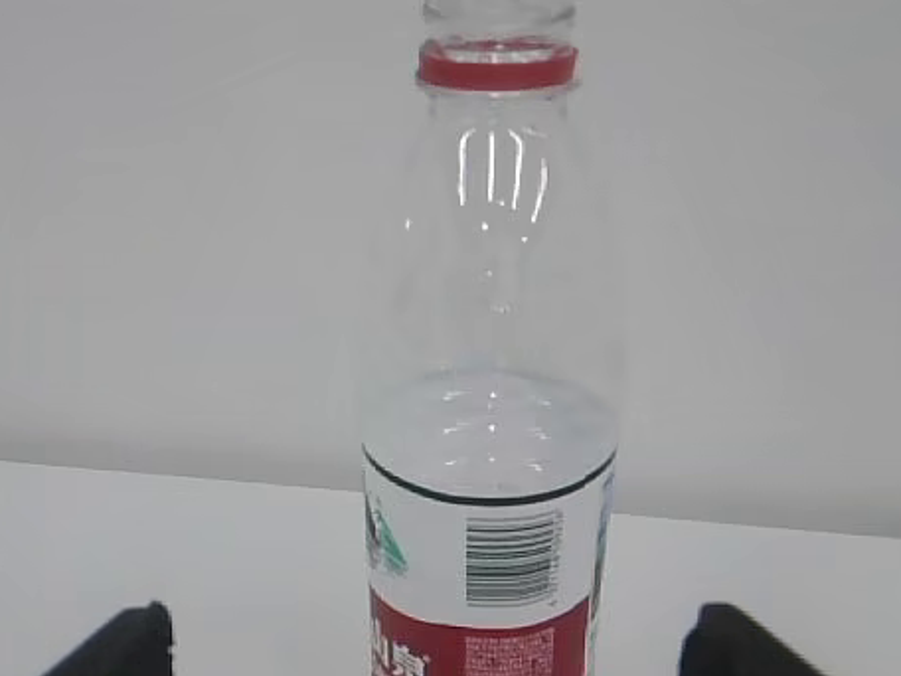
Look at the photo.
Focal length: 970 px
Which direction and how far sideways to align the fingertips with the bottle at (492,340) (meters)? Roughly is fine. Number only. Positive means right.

0.02

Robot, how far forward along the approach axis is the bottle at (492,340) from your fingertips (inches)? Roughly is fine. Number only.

4

